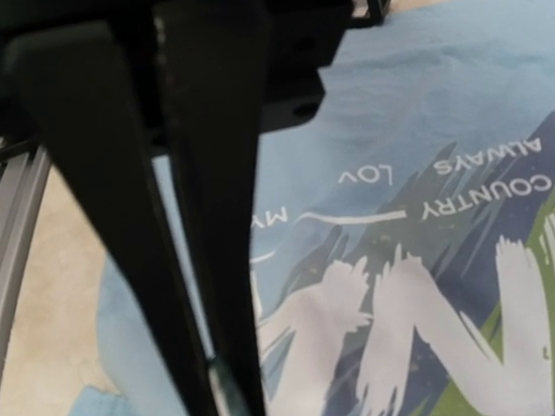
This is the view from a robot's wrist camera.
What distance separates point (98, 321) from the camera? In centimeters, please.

26.1

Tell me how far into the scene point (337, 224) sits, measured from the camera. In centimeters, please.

27.3

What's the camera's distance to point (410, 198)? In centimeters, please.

27.4

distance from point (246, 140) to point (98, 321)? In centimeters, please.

21.0

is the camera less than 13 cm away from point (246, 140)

Yep

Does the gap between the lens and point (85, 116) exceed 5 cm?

Yep

